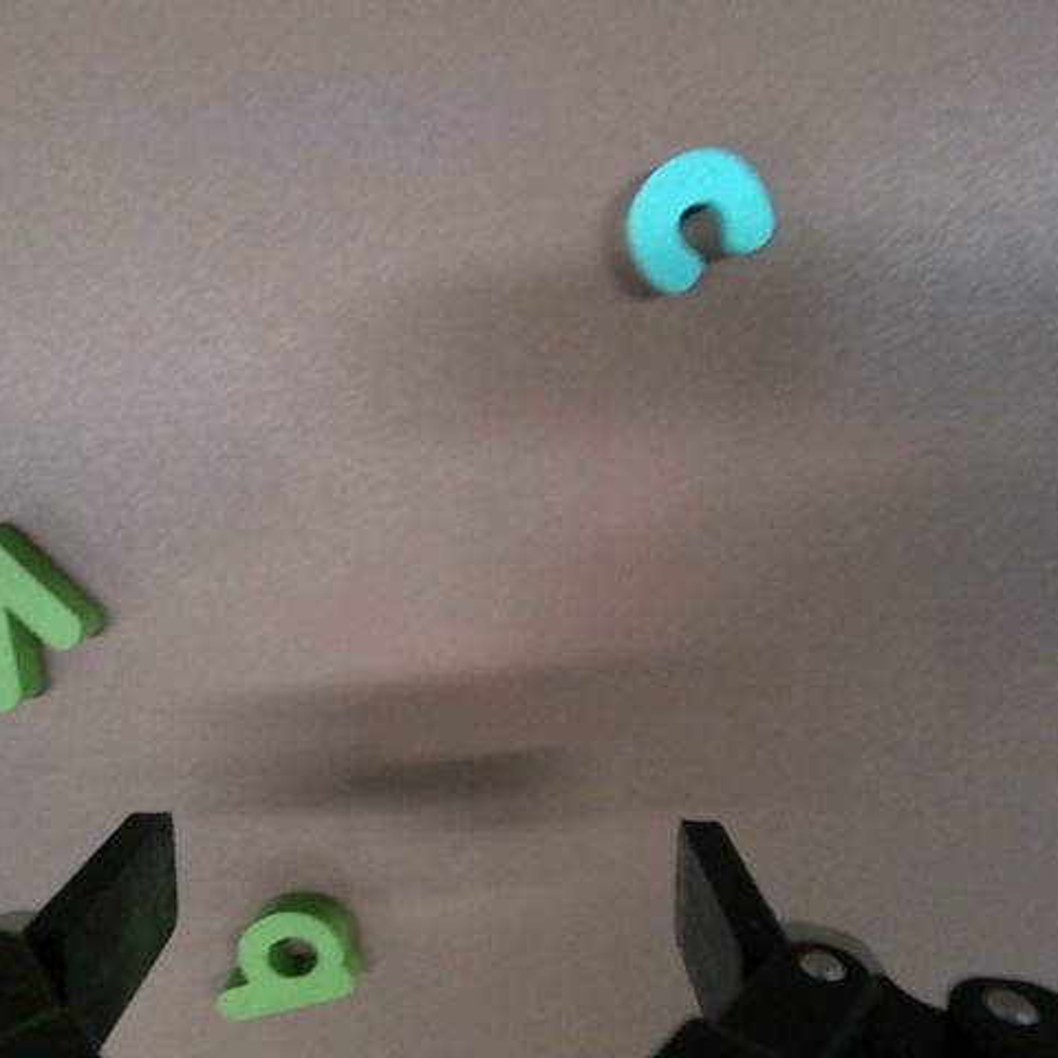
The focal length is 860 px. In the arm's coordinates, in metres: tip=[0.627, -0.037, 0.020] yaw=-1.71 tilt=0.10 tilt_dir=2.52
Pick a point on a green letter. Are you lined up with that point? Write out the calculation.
Green letter: pixel (292, 957)
Where the gripper would land: (438, 802)
Gap right in the image ≈ -0.035 m
Gap up in the image ≈ -0.039 m
Image right, in the arm's axes = (cos(yaw), sin(yaw)) = (cos(-1.71), sin(-1.71)) = (-0.139, -0.990)
Image up, in the arm's axes = (-sin(yaw), cos(yaw)) = (0.990, -0.139)
Move = gap right × image right + gap up × image up = -0.035 × (-0.139, -0.990) + (-0.039) × (0.990, -0.139) = (-0.034, 0.040) m
New position = tip + move = (0.627, -0.037) + (-0.034, 0.040) = (0.593, 0.003) m
Distance to move = √((-0.034)² + 0.040²) = 0.052 m
Lined up (within 0.02 m)? 0.052 ≥ 0.02, so no
